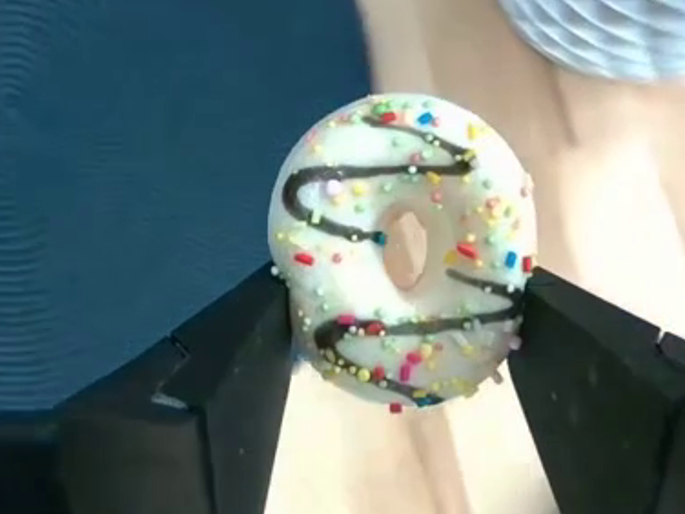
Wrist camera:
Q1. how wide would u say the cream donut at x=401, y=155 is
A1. 42 mm

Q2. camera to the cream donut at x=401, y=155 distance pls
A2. 94 mm

